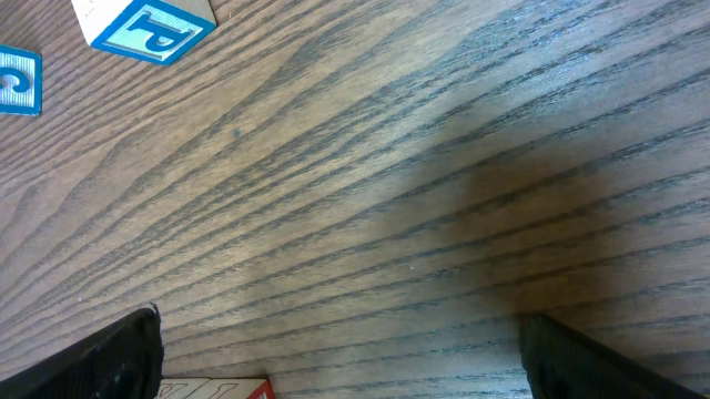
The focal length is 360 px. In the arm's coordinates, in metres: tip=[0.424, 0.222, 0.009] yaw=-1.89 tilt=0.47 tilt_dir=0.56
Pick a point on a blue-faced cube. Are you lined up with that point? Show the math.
Blue-faced cube: at (144, 29)
Spot straight below the gripper: (377, 297)
Gap right in the picture ≈ -0.074 m
Gap up in the picture ≈ 0.085 m
Picture right, in the arm's axes = (cos(yaw), sin(yaw)) = (cos(-1.89), sin(-1.89)) = (-0.314, -0.949)
Picture up, in the arm's axes = (-sin(yaw), cos(yaw)) = (0.949, -0.314)
Move = gap right × picture right + gap up × picture up = -0.074 × (-0.314, -0.949) + 0.085 × (0.949, -0.314) = (0.104, 0.044) m
Target = tip + move = (0.424, 0.222) + (0.104, 0.044) = (0.528, 0.266) m
Distance to move = √(0.104² + 0.044²) = 0.113 m
Lined up (within 0.02 m)? 0.113 ≥ 0.02, so no
